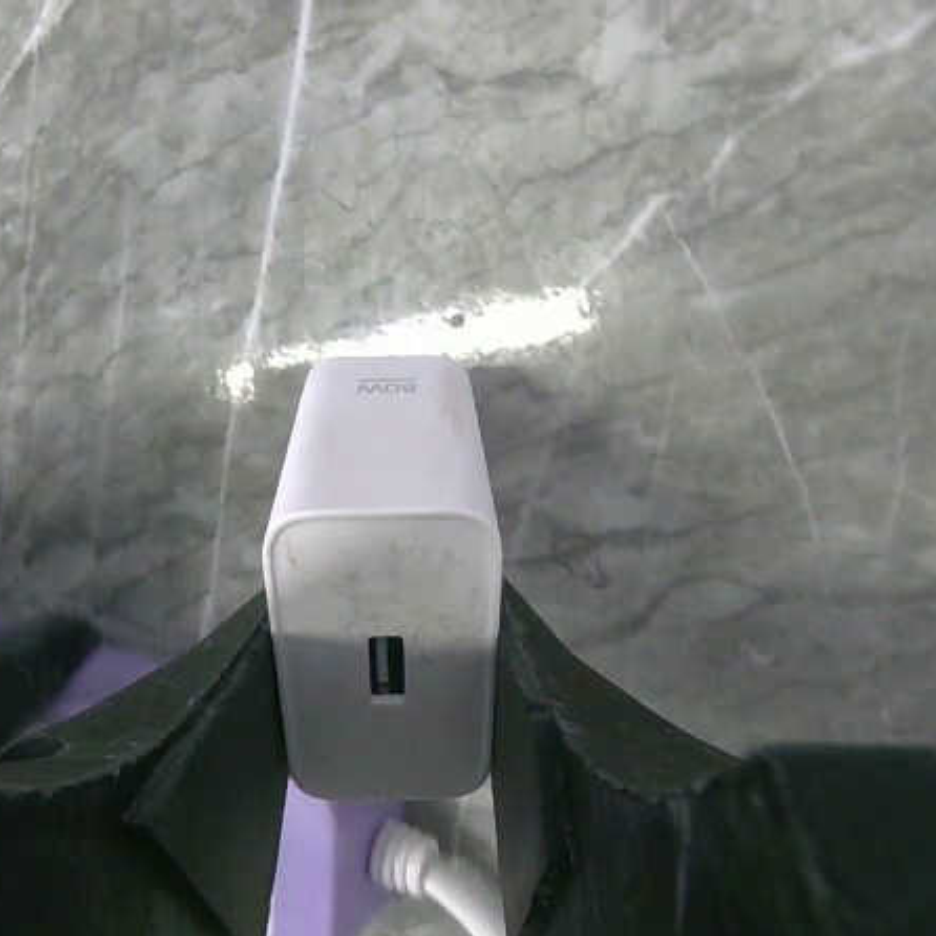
Prompt: Need the plug at (x=385, y=550)'s length. I need it in m.
Response: 0.07

Prompt: will need to grip the plug at (x=385, y=550), how wide is it
I need it in m.
Response: 0.03

Prompt: Camera distance of the purple power strip at (x=324, y=901), in m?
Response: 0.17

